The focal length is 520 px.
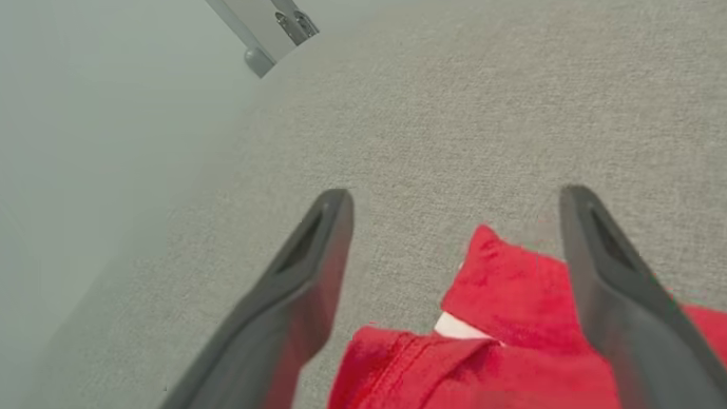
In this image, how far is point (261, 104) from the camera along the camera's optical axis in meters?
0.506

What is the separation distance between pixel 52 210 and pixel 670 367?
0.867 metres

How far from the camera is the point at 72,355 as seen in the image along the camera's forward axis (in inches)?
16.59

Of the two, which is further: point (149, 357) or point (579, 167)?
point (149, 357)

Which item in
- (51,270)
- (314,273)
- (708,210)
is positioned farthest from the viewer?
(51,270)

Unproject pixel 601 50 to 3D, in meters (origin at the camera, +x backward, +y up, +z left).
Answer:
(-0.277, 0.089, -0.137)

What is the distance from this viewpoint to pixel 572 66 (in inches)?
11.04

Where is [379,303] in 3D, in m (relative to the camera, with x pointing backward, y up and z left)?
(-0.258, -0.048, -0.008)

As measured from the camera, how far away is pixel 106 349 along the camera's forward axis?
15.42 inches

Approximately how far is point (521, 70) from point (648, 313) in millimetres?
260

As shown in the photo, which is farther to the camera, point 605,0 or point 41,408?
point 41,408

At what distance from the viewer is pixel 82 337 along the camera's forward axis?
42.5 centimetres

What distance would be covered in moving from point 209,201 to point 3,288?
489 millimetres

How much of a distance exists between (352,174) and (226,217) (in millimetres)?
115

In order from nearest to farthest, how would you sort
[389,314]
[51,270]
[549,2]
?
[389,314] → [549,2] → [51,270]

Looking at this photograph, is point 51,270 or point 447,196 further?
point 51,270

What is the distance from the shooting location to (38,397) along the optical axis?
0.419 metres

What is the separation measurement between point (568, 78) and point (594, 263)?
224mm

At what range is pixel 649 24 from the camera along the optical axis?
0.881ft

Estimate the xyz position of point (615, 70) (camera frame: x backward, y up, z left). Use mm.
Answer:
(-260, 73, -136)

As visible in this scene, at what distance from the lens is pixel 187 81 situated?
3.010 ft

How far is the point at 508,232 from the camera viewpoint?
23.5 cm

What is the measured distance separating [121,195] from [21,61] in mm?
230
